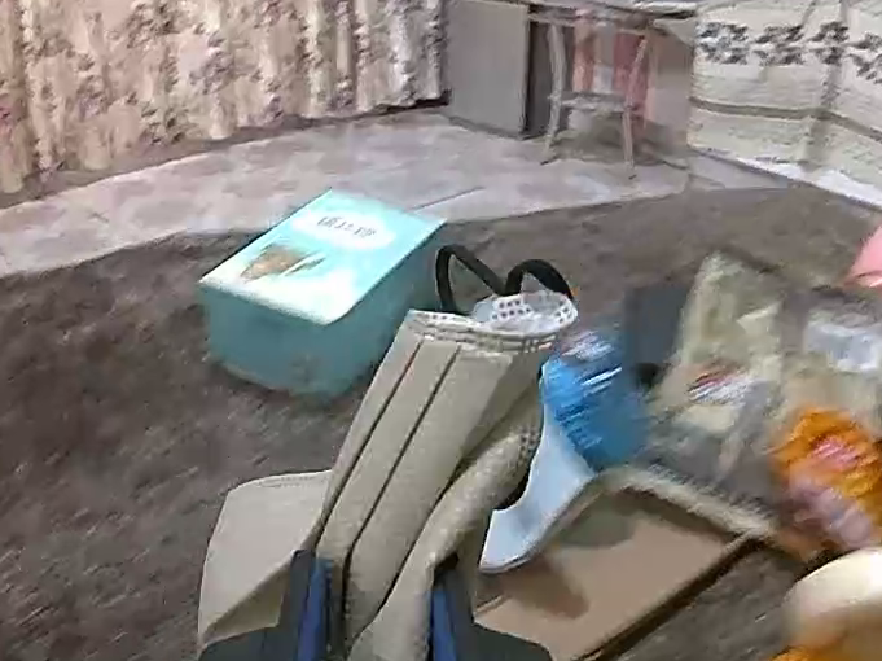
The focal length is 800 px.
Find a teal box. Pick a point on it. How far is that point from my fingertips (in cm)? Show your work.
Where the fingertips would meet: pixel (370, 588), depth ~ 13.1 cm
Teal box: pixel (311, 300), depth ~ 34.5 cm
Ahead = object depth - fingertip depth = 34.5 - 13.1 = 21.4 cm
Right of the fingertips ~ -2.6 cm
Down from the fingertips ~ -6.9 cm
Distance = sqrt(ahead**2 + right**2 + down**2) = sqrt(21.4**2 + (-2.6)**2 + (-6.9)**2) = 22.6 cm
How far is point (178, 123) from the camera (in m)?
2.492
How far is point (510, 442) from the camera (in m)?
0.120
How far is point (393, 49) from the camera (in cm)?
286.0
